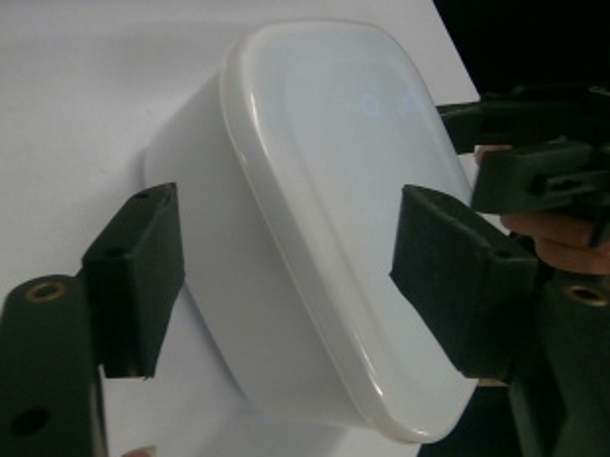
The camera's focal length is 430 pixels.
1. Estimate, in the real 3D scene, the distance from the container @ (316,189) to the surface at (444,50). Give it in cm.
around 39.7 cm
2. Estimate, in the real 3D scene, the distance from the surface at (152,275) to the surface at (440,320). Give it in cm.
around 5.9 cm
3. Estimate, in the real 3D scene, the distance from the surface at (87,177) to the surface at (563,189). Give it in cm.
around 17.9 cm
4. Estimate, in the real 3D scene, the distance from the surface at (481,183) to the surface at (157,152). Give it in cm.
around 12.8 cm
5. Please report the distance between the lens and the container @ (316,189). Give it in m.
around 0.112 m
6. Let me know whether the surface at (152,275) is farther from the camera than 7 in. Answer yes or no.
no
